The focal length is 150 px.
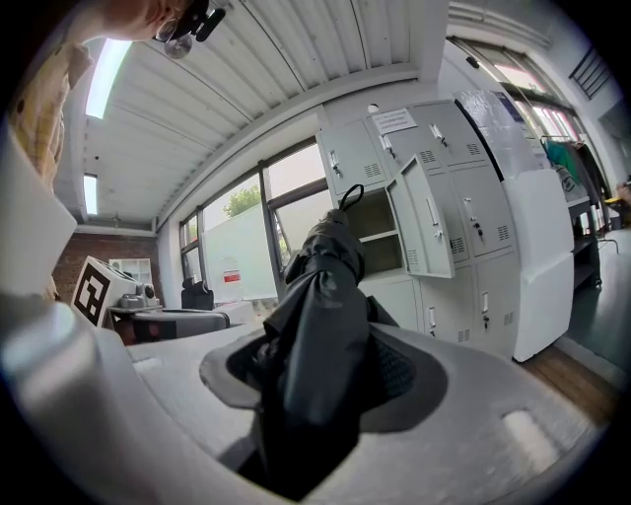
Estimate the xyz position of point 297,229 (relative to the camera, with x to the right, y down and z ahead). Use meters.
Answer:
(-0.242, -0.251, 1.743)

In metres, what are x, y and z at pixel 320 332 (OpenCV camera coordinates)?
(0.002, 0.047, 0.078)

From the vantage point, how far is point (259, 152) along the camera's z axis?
166.6 cm

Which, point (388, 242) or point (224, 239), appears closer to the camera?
point (388, 242)

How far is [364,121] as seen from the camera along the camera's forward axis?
2.218 feet

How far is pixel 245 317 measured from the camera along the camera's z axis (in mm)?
1273

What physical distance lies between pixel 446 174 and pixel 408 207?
32.7cm

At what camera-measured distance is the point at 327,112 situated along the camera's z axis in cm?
121.1

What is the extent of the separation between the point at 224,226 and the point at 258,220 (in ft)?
2.566

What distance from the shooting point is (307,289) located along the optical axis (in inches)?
3.79

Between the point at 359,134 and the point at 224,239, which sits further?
the point at 224,239

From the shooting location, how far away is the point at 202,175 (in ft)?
5.917

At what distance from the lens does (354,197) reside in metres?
0.725

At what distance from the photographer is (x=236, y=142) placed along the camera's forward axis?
4.935ft

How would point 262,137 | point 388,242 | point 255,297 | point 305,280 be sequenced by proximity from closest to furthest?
point 305,280
point 388,242
point 262,137
point 255,297

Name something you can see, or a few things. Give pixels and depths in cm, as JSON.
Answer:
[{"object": "umbrella", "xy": [317, 316], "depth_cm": 8.3}]

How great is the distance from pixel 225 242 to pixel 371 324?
8.404 ft

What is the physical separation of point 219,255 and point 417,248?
264.4 centimetres
